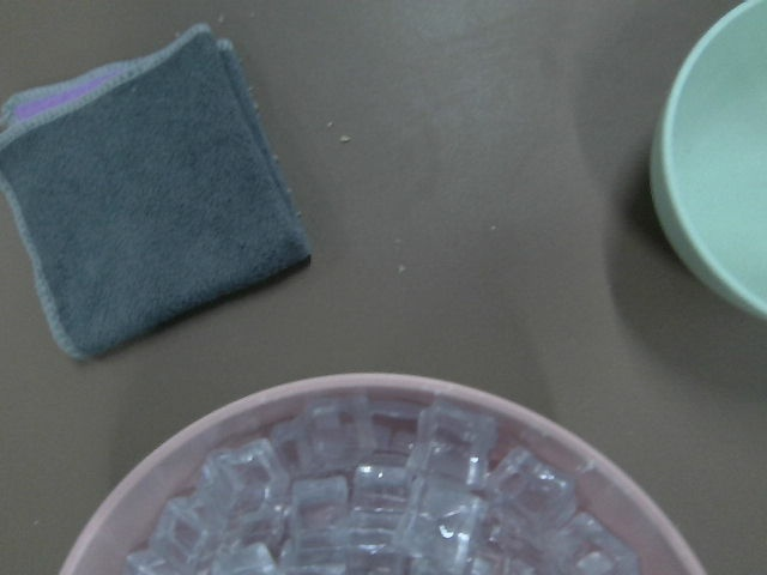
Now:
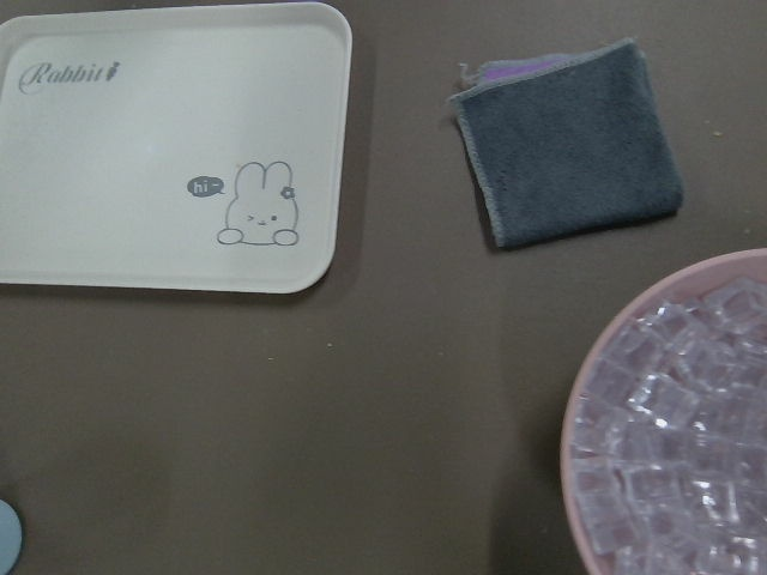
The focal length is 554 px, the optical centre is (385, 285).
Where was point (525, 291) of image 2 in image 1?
[130, 411]
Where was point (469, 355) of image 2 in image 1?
[71, 515]
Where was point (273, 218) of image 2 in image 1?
out of view
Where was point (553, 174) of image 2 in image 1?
[128, 242]
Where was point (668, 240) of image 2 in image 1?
[301, 300]
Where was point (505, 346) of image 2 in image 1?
hidden
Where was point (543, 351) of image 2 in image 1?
hidden
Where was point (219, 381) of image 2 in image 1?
out of view
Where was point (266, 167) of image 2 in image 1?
out of view
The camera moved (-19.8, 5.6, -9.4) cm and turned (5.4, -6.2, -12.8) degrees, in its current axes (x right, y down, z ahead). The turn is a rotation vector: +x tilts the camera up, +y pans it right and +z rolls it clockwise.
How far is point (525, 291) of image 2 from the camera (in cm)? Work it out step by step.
Match in image 1: (130, 411)
Lens distortion: small
Corrected for the turn = (130, 411) rotated by (-5.4, 6.2, 12.8) degrees = (168, 407)
Shift in x = 168 - 525 = -357 px
Pixels from centre = 168 - 385 = -217 px
Depth = (focal length * move right - pixels from centre * move ahead) / shift = (554 * (-19.8) - (-217) * (-9.4)) / (-357) = (-10969.2 - 2039.8) / (-357) = -13009 / (-357) = 36.4 cm
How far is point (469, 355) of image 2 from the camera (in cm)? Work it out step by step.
Match in image 1: (71, 515)
Lens distortion: small
Corrected for the turn = (71, 515) rotated by (-5.4, 6.2, 12.8) degrees = (89, 494)
Shift in x = 89 - 469 = -380 px
Pixels from centre = 89 - 385 = -296 px
Depth = (focal length * move right - pixels from centre * move ahead) / shift = (554 * (-19.8) - (-296) * (-9.4)) / (-380) = (-10969.2 - 2782.4) / (-380) = -13751.6 / (-380) = 36.2 cm
